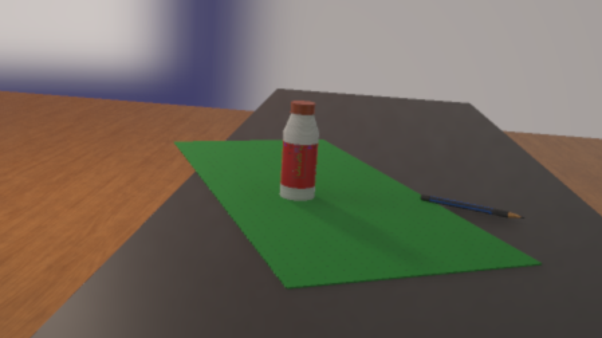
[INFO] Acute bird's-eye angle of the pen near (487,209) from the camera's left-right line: 28°
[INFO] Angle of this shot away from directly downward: 76°
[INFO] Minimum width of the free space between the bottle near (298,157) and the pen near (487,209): 5.4 inches
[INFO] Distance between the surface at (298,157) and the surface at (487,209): 9.4 inches
